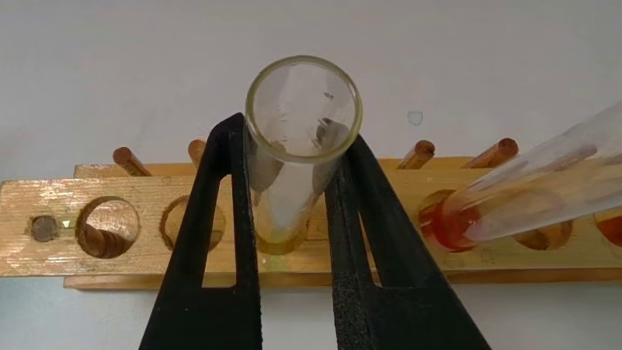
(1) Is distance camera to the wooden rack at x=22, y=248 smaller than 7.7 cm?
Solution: Nope.
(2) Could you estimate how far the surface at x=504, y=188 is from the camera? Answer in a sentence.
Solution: The camera is 13 cm from the surface at x=504, y=188.
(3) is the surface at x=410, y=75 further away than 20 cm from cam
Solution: Yep.
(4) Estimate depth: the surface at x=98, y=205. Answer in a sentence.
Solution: I'd estimate 18 cm.
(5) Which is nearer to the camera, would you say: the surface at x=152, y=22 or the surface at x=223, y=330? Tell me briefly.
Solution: The surface at x=223, y=330, it seems.
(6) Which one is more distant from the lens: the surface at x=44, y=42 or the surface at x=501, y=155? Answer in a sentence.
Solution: The surface at x=44, y=42, it's more distant.
